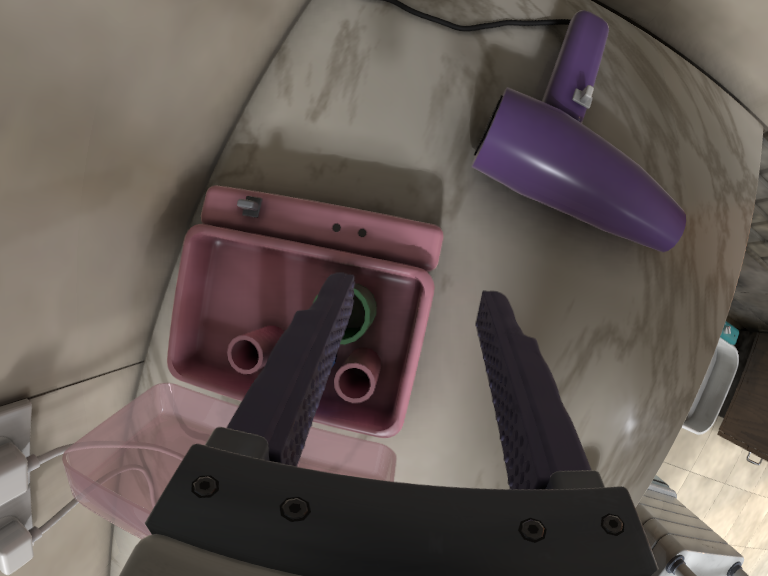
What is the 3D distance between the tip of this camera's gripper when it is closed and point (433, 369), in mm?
181

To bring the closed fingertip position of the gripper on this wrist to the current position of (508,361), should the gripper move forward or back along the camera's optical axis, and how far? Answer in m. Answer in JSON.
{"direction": "back", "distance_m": 0.054}

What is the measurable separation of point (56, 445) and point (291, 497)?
13.66 inches

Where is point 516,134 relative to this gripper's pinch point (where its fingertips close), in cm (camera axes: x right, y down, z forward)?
(7.9, -11.3, 8.3)

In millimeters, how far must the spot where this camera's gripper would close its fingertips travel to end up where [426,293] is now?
106

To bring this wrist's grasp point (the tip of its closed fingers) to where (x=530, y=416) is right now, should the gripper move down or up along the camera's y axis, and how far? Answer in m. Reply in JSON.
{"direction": "down", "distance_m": 0.027}

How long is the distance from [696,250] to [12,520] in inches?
26.69

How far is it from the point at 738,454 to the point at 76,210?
2164 millimetres

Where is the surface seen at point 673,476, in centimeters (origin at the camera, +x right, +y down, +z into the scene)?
(117.0, 76.2, 114.8)

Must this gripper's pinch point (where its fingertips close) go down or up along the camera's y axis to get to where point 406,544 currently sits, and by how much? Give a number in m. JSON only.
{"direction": "down", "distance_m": 0.032}

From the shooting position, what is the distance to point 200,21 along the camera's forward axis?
220mm

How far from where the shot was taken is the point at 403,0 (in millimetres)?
325

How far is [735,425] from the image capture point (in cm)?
95.7

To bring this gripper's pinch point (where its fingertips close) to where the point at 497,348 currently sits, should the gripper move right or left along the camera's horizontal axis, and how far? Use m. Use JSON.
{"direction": "right", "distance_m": 0.024}

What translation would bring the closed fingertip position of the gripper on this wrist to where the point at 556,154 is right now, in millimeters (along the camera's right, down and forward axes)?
(108, -100, 80)

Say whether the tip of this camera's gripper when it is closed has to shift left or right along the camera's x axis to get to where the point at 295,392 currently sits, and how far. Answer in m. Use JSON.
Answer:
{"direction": "left", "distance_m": 0.036}

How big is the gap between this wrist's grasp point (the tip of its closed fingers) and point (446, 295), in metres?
0.17

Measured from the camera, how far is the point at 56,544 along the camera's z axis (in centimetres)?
24.7

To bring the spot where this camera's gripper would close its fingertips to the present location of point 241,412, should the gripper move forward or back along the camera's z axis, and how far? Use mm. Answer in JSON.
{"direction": "back", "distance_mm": 85}

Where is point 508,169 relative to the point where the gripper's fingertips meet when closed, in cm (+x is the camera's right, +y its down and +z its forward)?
(7.8, -9.2, 10.1)
